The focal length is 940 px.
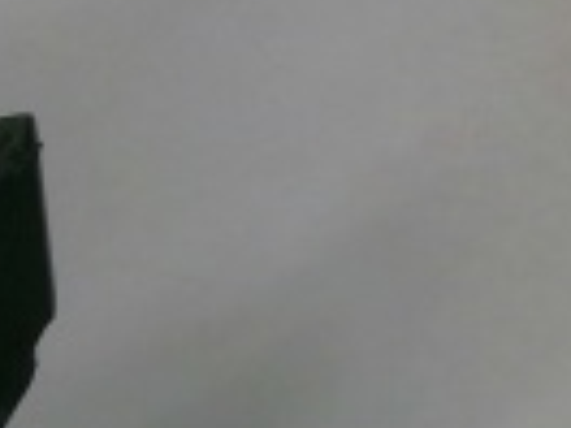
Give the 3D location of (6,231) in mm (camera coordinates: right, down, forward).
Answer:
(-25, 1, 86)

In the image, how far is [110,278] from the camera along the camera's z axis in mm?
165

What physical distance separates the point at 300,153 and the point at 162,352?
4.7 cm

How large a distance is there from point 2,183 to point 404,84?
12.2 centimetres

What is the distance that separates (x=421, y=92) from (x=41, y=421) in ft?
0.32

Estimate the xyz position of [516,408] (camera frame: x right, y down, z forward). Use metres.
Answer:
(0.039, 0.032, 0.161)

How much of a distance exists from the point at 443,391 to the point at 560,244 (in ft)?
0.13

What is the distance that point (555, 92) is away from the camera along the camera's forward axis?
0.20 metres

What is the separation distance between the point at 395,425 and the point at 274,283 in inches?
1.25

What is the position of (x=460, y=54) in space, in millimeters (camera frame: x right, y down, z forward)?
(38, -35, 200)

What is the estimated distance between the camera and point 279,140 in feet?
0.60

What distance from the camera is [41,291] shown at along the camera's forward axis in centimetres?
9.5

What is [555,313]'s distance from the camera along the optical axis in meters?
0.17

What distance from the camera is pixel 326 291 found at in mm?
168

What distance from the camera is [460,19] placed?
0.20 metres

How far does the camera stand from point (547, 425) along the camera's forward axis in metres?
0.16

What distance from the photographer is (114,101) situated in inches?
7.20
